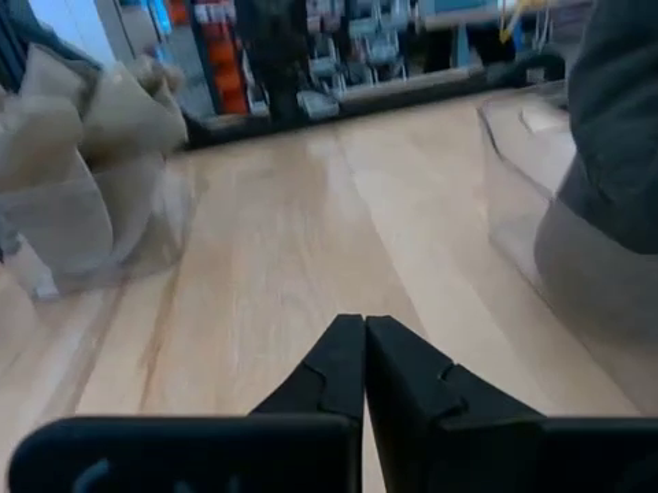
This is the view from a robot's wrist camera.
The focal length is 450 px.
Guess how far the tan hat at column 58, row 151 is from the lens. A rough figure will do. 13 inches
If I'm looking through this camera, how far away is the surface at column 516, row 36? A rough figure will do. 108 inches
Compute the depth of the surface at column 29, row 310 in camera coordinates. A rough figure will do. 15 inches
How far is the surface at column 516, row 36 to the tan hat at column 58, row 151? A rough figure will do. 119 inches
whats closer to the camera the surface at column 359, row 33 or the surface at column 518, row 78 the surface at column 518, row 78
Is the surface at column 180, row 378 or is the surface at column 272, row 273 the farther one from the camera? the surface at column 272, row 273
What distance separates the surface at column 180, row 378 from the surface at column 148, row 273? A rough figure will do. 6 inches
